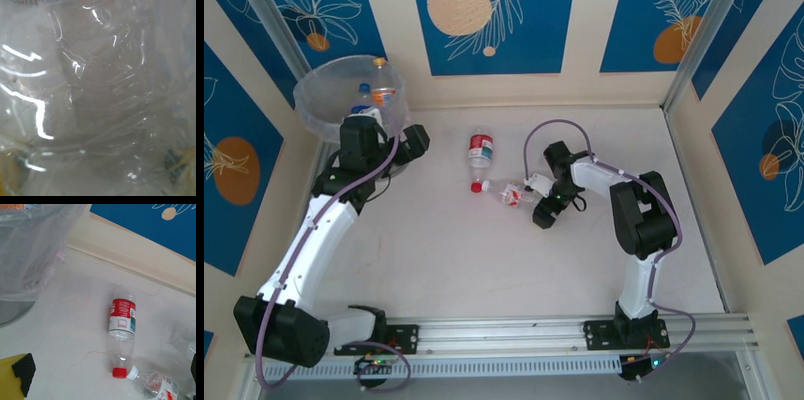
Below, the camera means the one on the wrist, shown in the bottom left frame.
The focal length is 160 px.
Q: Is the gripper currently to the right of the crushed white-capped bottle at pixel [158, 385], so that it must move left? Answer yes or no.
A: no
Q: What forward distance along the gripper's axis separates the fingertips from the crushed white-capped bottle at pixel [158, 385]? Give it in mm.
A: approx. 174mm
